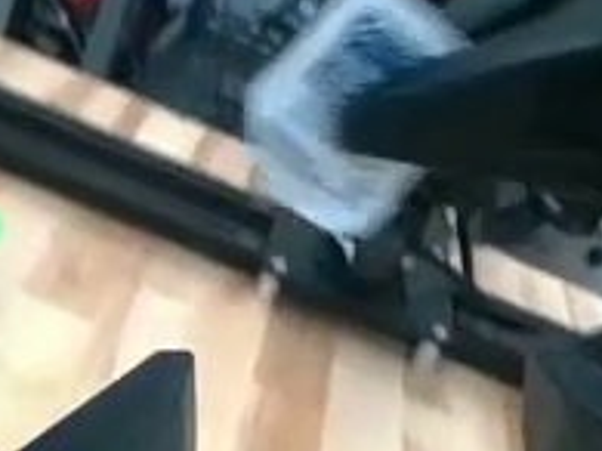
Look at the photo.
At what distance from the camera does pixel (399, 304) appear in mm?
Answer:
Roughly 627 millimetres
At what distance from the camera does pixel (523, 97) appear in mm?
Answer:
Roughly 208 millimetres
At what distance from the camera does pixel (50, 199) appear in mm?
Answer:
Roughly 615 millimetres
